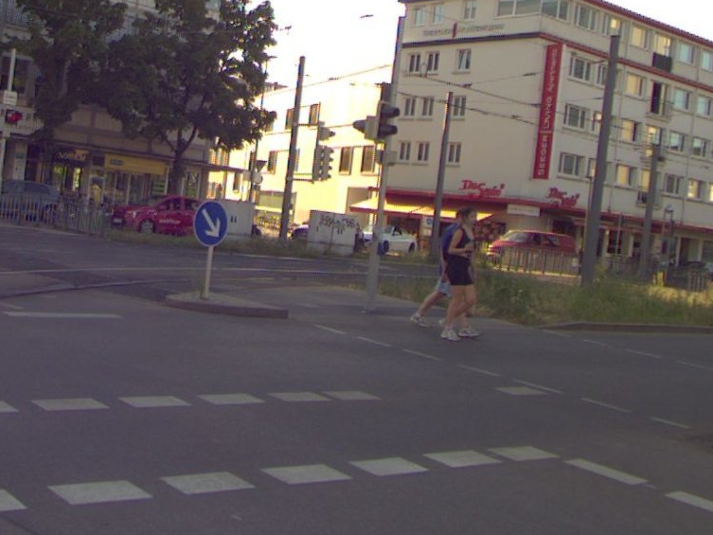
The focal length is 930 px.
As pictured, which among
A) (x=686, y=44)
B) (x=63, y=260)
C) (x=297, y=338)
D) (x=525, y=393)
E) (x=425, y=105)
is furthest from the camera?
(x=686, y=44)

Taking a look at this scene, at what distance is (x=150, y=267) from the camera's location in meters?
18.2

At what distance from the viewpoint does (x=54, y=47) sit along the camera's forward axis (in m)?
35.6

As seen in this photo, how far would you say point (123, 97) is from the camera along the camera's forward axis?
37150mm

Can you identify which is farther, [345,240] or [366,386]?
[345,240]

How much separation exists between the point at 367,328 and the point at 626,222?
181 feet

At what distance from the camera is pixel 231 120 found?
4169cm

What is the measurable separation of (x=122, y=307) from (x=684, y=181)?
64.1 m

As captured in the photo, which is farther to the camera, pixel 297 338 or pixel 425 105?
pixel 425 105

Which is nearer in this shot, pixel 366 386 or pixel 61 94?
pixel 366 386

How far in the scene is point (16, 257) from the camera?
16090 millimetres

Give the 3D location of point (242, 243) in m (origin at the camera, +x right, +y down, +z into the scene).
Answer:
(-3.59, -0.71, 29.69)

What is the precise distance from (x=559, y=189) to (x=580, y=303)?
1569 inches

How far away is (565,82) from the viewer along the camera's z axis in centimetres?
5910

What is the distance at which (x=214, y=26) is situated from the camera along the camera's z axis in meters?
40.9

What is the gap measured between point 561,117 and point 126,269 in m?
45.8

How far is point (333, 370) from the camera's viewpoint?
9252 millimetres

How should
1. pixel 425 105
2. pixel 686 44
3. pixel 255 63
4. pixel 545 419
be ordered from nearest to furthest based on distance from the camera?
pixel 545 419
pixel 255 63
pixel 425 105
pixel 686 44

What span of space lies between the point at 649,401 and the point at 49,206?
63.7 ft

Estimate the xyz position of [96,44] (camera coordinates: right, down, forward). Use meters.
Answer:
(-10.32, -8.58, 35.91)

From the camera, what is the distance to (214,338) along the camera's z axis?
10.1 meters

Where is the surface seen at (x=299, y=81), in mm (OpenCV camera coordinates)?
(-1933, -6026, 31725)

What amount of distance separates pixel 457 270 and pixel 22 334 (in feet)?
21.1
